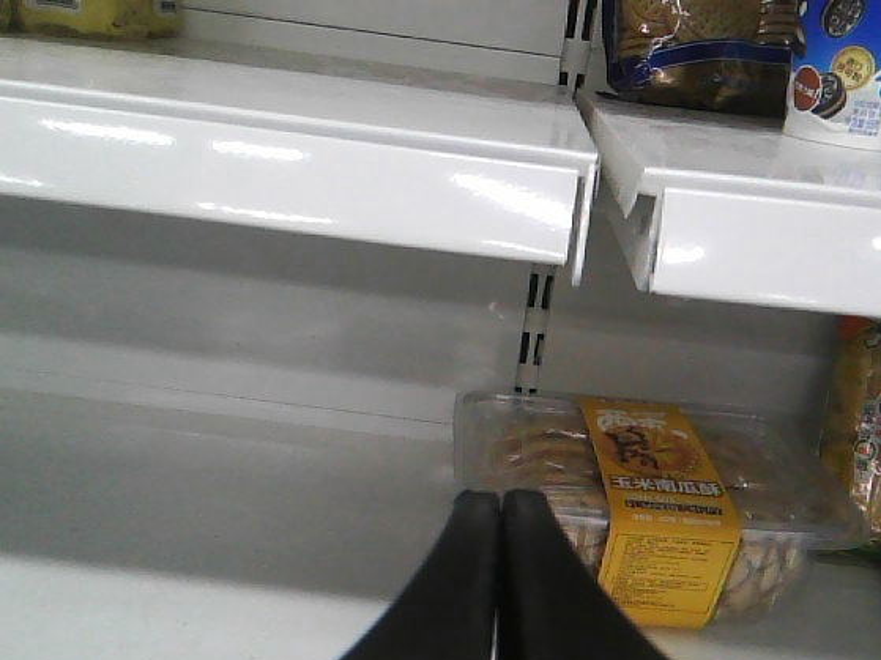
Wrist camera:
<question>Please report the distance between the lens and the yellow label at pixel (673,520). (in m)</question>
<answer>about 0.427 m</answer>
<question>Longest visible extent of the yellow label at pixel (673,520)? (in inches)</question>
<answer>about 6.0 in</answer>
